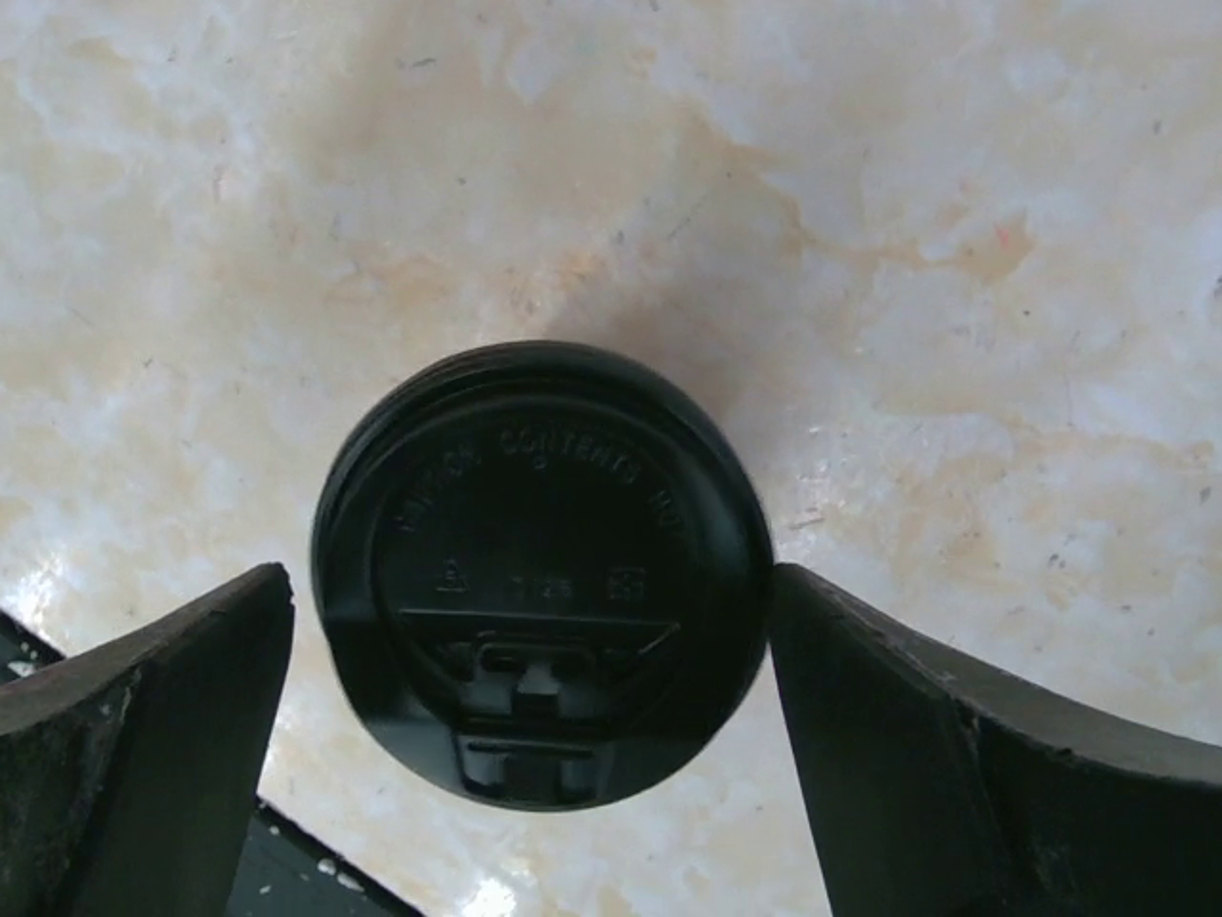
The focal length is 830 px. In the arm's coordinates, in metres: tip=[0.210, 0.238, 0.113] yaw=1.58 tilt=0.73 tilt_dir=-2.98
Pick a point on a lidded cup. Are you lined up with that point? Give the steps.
Lidded cup: at (543, 554)
Where the gripper would land if lowered straight down: (528, 578)
Gap right in the image ≈ 0.003 m
Gap up in the image ≈ 0.005 m
Image right, in the arm's axes = (cos(yaw), sin(yaw)) = (cos(1.58), sin(1.58)) = (-0.009, 1.000)
Image up, in the arm's axes = (-sin(yaw), cos(yaw)) = (-1.000, -0.009)
Move = gap right × image right + gap up × image up = 0.003 × (-0.009, 1.000) + 0.005 × (-1.000, -0.009) = (-0.005, 0.003) m
New position = tip + move = (0.210, 0.238) + (-0.005, 0.003) = (0.205, 0.241) m
Distance to move = √((-0.005)² + 0.003²) = 0.006 m
Lined up (within 0.02 m)? 0.006 < 0.02, so yes
